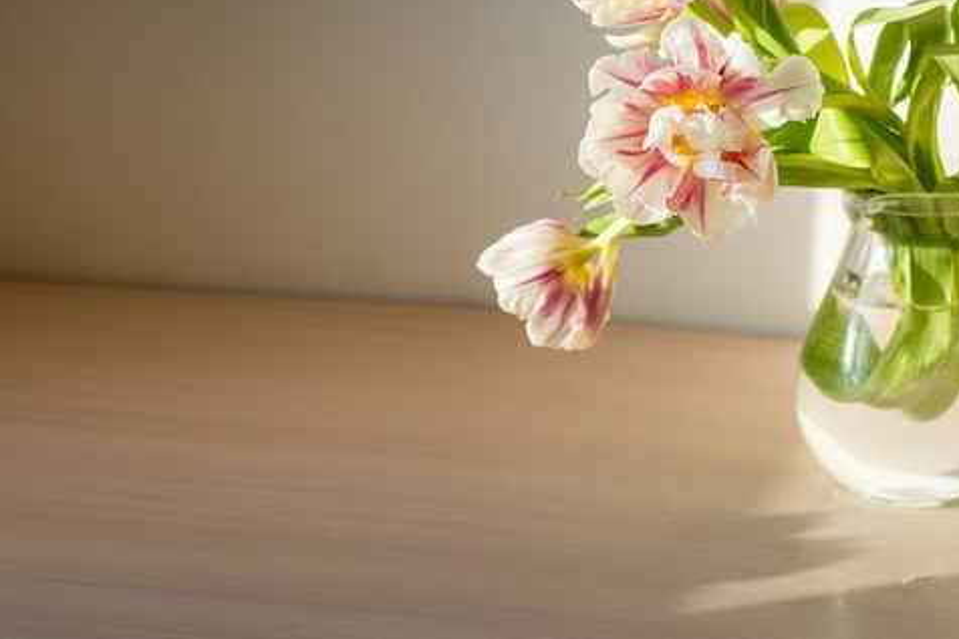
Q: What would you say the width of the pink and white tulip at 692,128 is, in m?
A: 0.112 meters.
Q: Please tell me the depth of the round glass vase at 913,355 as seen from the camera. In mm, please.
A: 1352 millimeters.
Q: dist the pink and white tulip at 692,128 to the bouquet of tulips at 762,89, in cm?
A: 3.9 centimeters.
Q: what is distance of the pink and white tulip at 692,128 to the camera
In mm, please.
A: 1204 millimeters.
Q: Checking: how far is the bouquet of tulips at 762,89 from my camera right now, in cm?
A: 121.9 centimeters.
